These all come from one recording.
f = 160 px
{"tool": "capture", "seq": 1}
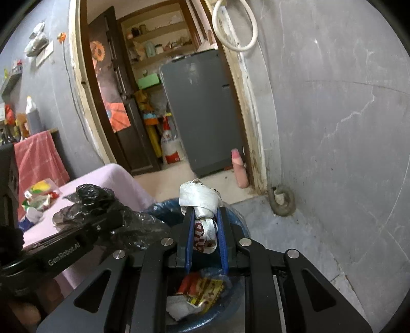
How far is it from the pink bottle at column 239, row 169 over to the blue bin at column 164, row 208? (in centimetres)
63.7 centimetres
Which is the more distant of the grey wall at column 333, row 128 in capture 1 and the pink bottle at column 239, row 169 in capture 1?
the pink bottle
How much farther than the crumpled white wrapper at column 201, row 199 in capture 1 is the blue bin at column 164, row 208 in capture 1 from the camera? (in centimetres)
20.8 centimetres
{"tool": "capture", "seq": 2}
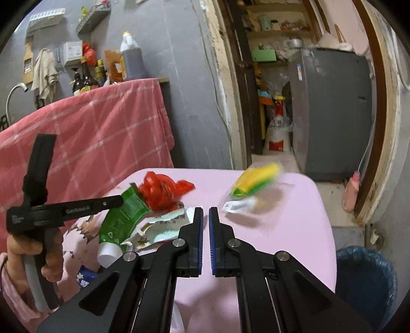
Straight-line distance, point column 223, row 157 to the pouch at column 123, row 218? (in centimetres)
50.6 centimetres
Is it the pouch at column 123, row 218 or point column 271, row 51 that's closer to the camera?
the pouch at column 123, row 218
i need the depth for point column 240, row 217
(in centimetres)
20.9 centimetres
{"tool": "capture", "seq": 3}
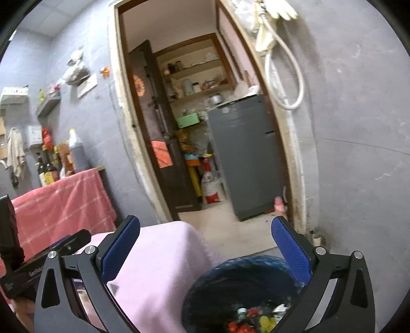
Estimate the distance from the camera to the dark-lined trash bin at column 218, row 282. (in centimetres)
33.1 centimetres
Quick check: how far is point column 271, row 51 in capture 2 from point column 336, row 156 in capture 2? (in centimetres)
114.6 centimetres
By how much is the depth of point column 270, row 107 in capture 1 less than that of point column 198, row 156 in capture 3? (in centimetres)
111.1 centimetres
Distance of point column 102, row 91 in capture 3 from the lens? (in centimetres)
64.4 centimetres
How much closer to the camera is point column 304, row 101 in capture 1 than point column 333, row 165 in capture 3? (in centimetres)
9.2 centimetres
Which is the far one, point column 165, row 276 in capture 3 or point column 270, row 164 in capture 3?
point column 270, row 164 in capture 3
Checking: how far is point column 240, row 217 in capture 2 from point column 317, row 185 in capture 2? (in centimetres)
96.4 centimetres
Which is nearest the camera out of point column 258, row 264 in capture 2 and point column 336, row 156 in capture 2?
point column 258, row 264 in capture 2
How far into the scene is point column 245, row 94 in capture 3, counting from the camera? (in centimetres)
129.5 centimetres
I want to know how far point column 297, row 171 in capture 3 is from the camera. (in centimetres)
65.6 centimetres
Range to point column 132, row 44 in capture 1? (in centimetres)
130.5 centimetres
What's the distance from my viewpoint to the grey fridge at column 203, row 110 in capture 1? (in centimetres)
96.8 centimetres
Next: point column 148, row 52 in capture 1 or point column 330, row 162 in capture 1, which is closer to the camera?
point column 330, row 162 in capture 1
